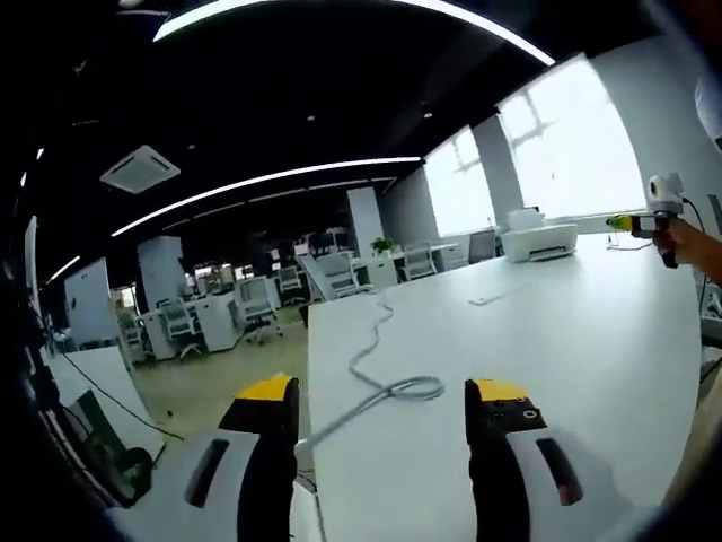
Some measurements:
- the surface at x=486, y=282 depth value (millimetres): 806
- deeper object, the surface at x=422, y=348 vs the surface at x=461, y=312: surface at x=461, y=312
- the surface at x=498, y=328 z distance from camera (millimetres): 419
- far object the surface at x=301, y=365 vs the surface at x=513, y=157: surface at x=513, y=157
